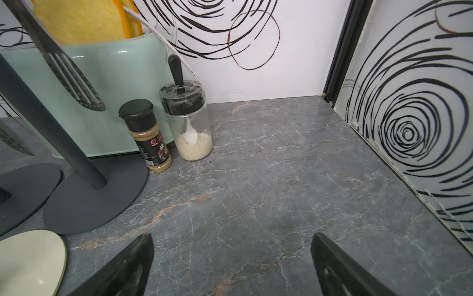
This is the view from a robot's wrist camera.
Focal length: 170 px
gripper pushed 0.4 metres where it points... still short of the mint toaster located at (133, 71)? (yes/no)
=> no
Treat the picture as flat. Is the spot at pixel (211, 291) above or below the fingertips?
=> below
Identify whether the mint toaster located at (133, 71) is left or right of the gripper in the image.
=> left
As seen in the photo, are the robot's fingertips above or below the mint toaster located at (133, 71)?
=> below
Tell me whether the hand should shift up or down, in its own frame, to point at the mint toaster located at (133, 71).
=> up
